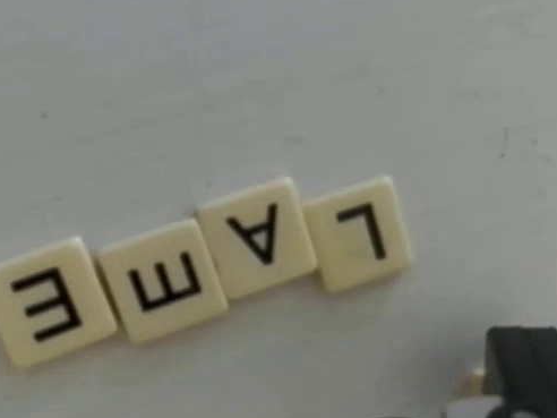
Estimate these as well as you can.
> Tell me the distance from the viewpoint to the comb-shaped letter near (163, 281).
0.154 metres.
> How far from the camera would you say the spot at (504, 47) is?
0.169 metres.
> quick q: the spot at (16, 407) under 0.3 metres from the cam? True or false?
True.
